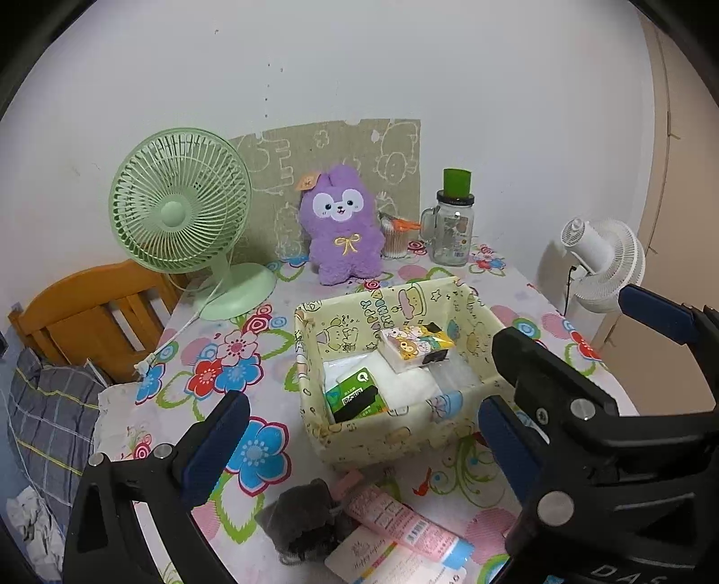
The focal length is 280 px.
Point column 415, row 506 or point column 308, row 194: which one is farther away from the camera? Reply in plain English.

Comparing point column 308, row 194 and point column 415, row 506, the more distant object is point column 308, row 194.

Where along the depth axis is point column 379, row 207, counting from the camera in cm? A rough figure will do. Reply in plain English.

Point column 379, row 207 lies at roughly 57 centimeters from the camera.

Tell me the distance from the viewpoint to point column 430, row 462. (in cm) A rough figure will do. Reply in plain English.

The camera is separated from point column 430, row 462 by 24 centimeters.

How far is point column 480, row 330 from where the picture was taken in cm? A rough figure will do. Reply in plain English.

The z-distance from the camera to point column 480, row 330 is 28 centimeters.

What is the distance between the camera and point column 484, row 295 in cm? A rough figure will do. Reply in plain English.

Point column 484, row 295 sits 45 centimeters from the camera.

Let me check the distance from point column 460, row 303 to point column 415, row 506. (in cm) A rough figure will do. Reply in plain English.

Point column 415, row 506 lies at a distance from point column 460, row 303 of about 23 centimeters.

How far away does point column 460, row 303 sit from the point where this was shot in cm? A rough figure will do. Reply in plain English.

Point column 460, row 303 lies at roughly 31 centimeters from the camera.

